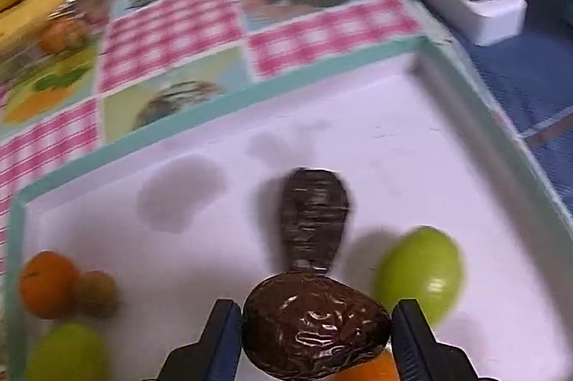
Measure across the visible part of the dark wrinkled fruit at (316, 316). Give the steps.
Real size: about 3.1 cm
Edges: (316, 273), (316, 378)
Size in the image = 378 - 273 = 105 px
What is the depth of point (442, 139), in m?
0.235
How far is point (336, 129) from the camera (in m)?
0.248
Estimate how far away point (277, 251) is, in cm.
21.6
